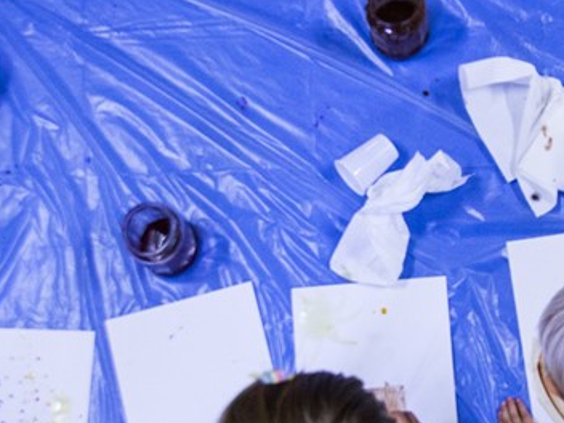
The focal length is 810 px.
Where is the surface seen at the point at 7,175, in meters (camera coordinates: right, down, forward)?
(-0.42, -0.05, 1.35)

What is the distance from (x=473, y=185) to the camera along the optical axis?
1.18m

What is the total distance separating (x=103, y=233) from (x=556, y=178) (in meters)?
0.69

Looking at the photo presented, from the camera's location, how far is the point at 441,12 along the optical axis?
125 cm

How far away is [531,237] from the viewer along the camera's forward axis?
3.74ft

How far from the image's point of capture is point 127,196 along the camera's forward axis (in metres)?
1.30

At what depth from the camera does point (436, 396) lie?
1.12 meters

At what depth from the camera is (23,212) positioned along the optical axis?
1335 mm

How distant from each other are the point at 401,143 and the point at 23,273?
24.1 inches

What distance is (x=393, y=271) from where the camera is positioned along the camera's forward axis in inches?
45.5

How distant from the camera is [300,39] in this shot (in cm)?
129

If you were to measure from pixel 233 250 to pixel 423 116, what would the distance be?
351 mm

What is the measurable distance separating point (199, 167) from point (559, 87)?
1.83 feet

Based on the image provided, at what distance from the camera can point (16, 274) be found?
4.32 feet

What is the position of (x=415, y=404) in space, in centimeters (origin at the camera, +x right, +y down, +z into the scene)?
(19, 27, 113)

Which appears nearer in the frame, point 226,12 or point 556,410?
point 556,410

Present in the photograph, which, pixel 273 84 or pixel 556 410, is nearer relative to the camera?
pixel 556 410

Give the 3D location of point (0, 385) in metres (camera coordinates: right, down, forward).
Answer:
(-0.41, 0.26, 1.27)

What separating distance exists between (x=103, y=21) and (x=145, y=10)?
70mm

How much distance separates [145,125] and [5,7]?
32 cm
